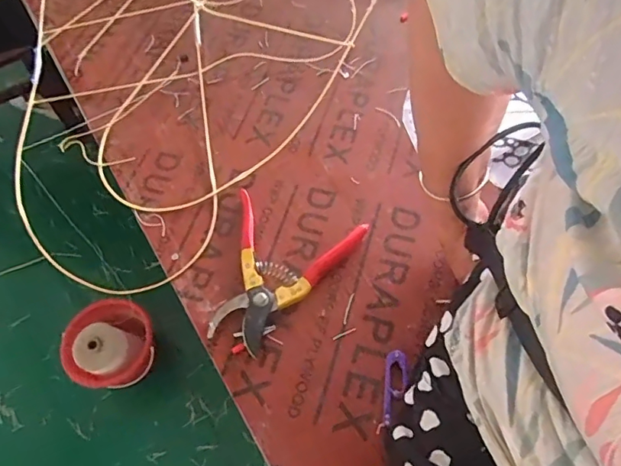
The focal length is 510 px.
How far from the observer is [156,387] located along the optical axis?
1.183 meters

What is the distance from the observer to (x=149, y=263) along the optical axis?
1359mm

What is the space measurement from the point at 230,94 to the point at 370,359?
406 mm

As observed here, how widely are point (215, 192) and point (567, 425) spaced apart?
448mm

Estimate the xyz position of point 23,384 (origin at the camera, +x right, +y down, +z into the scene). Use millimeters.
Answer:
(-666, 352, 1172)

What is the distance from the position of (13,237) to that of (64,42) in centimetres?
86.5

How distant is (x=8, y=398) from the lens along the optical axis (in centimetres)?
115.0

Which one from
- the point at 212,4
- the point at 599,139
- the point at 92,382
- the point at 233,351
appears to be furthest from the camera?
the point at 92,382

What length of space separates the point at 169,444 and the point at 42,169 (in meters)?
0.721

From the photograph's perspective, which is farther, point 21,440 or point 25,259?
point 25,259

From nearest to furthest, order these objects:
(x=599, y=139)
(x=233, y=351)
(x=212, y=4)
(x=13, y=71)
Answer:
1. (x=599, y=139)
2. (x=233, y=351)
3. (x=212, y=4)
4. (x=13, y=71)

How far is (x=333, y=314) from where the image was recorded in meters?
0.536

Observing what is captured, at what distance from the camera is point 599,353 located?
17.7 cm

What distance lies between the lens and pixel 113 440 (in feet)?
3.672

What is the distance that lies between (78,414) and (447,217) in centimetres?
103.1

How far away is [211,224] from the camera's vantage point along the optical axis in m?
0.594

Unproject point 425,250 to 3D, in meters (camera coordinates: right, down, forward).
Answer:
(0.128, 0.019, 0.565)

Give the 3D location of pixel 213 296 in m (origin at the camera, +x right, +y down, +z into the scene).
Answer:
(-0.105, 0.068, 0.549)

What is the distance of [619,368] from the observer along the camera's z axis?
16.8 cm

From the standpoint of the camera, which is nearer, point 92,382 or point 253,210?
point 253,210

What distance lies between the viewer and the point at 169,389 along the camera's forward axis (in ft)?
3.873

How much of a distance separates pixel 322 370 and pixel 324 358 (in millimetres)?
12

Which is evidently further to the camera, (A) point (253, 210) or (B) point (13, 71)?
(B) point (13, 71)
